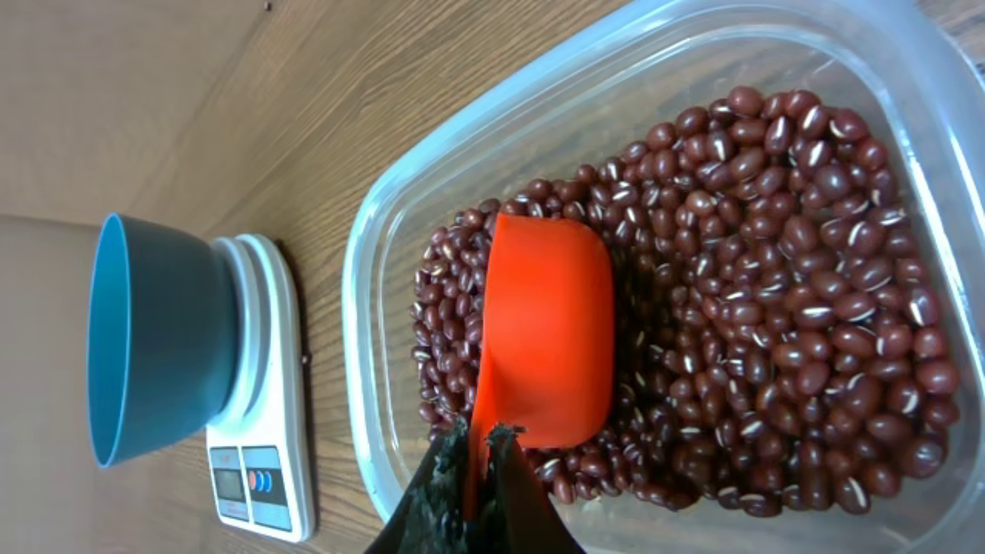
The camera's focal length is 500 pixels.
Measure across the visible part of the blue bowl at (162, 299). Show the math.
True size ≈ 14.1 cm
Opposite edges: (162, 226), (162, 447)
Size in pixels = 447 - 226 = 221 px
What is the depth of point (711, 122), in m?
0.118
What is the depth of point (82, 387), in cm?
94.3
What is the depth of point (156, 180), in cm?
72.5
